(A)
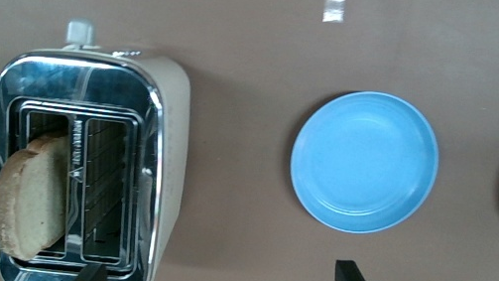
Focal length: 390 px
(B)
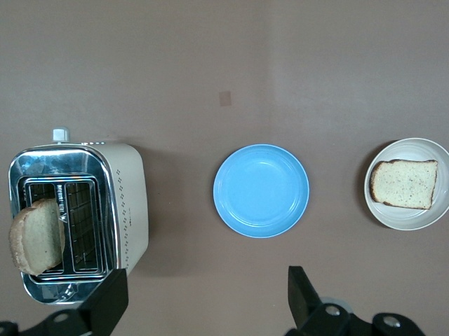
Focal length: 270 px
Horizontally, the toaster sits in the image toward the left.
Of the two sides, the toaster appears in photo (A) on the left.
